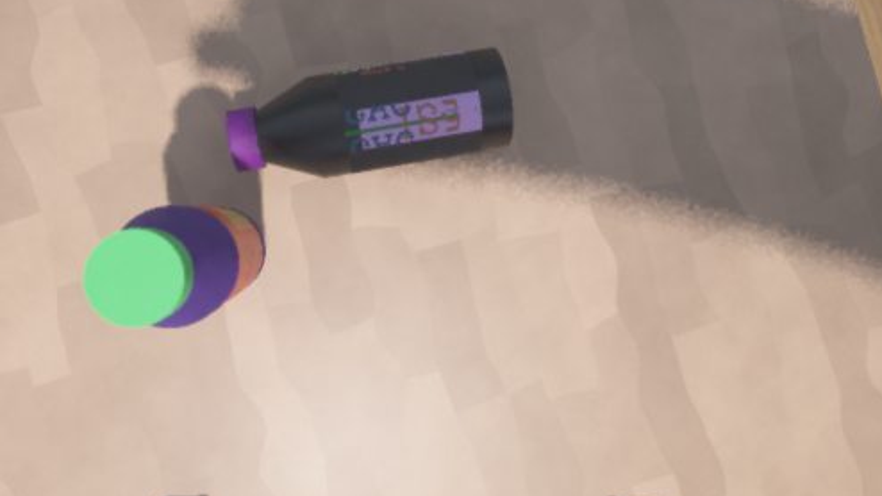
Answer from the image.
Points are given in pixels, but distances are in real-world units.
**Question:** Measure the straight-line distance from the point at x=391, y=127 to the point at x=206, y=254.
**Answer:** 0.112 m

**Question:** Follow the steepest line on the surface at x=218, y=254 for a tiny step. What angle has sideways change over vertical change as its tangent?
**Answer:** 18 deg

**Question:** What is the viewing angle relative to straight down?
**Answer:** 8 deg

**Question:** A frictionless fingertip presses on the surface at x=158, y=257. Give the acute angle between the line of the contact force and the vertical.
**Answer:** 0 deg

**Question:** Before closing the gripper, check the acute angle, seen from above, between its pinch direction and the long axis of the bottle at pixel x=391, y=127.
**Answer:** 10 deg

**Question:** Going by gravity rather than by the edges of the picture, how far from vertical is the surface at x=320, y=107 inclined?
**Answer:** 77 deg

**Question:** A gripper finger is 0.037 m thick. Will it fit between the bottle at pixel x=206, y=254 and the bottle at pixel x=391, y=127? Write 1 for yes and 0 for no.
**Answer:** 0

